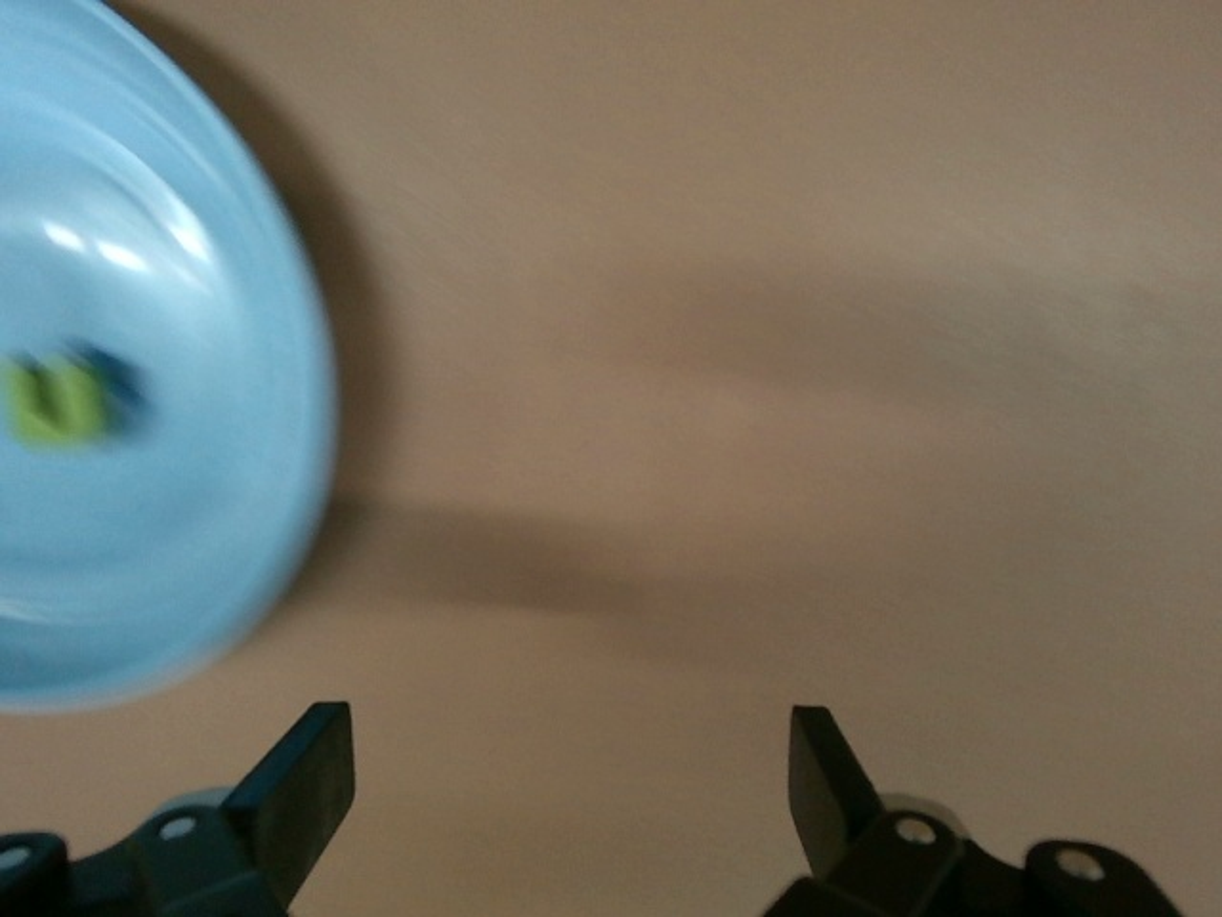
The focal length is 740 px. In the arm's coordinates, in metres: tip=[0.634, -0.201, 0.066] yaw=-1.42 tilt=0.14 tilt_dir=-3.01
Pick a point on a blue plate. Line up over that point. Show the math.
Blue plate: pixel (167, 390)
Going straight down, the gripper lands at: (584, 612)
Gap right in the picture ≈ -0.119 m
Gap up in the picture ≈ 0.074 m
Picture right, in the arm's axes = (cos(yaw), sin(yaw)) = (cos(-1.42), sin(-1.42)) = (0.150, -0.989)
Picture up, in the arm's axes = (-sin(yaw), cos(yaw)) = (0.989, 0.150)
Move = gap right * picture right + gap up * picture up = -0.119 * (0.150, -0.989) + 0.074 * (0.989, 0.150) = (0.055, 0.129) m
New position = tip + move = (0.634, -0.201) + (0.055, 0.129) = (0.689, -0.072) m
Length of the move = sqrt(0.055^2 + 0.129^2) = 0.140 m
Lined up to begin with (within 0.02 m)? 0.140 >= 0.02, so no
